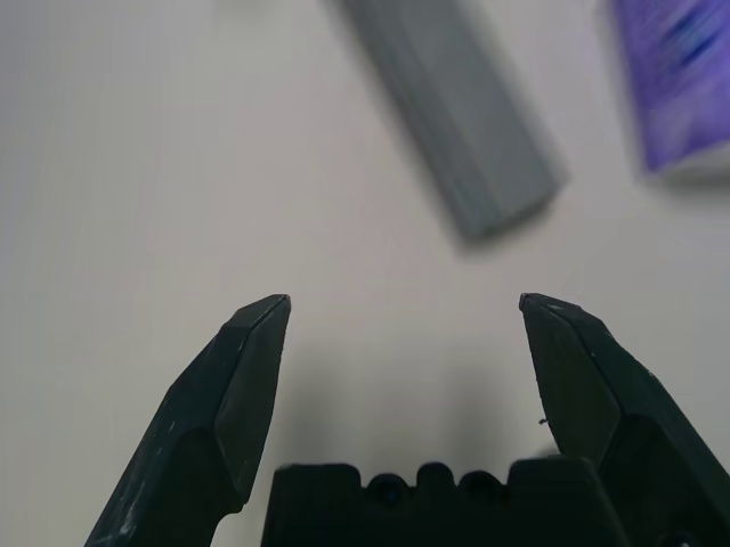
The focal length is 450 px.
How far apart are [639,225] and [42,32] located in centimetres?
31.3

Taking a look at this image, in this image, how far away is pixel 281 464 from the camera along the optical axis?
18.6 cm

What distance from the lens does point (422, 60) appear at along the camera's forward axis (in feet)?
0.679

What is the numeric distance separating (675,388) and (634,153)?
13.4 cm

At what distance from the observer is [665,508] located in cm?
6.9

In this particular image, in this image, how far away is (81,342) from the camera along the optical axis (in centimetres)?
17.5

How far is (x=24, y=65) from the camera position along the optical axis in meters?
0.188

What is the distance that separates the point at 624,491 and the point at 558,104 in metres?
0.236

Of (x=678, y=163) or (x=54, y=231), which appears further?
(x=678, y=163)

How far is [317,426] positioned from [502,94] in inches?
6.94

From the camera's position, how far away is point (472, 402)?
8.34 inches

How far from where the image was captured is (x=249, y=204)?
7.96 inches

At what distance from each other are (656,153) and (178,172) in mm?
249

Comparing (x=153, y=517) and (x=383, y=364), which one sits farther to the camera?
(x=383, y=364)

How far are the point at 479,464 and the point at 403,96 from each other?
6.97 inches

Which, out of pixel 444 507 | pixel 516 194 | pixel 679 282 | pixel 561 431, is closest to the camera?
pixel 444 507

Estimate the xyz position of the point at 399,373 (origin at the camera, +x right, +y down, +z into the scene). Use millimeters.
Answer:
(19, 46, 206)

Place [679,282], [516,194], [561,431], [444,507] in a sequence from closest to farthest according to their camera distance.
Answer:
[444,507] → [561,431] → [516,194] → [679,282]

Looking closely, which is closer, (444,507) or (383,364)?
(444,507)

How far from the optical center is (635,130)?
25.7 centimetres

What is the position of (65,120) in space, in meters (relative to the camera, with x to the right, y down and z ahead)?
(-0.124, -0.065, 0.188)

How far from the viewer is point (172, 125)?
7.86 inches

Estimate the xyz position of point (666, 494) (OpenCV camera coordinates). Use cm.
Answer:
(4.8, 3.4, 6.9)
